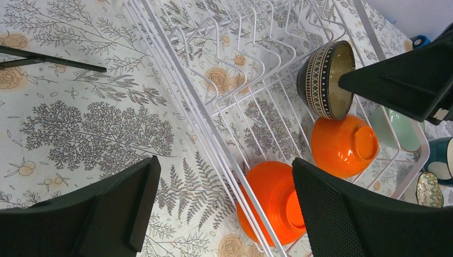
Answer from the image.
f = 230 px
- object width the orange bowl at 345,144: 0.102 m.
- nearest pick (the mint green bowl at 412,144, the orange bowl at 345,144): The orange bowl.
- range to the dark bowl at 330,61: 0.296 m.
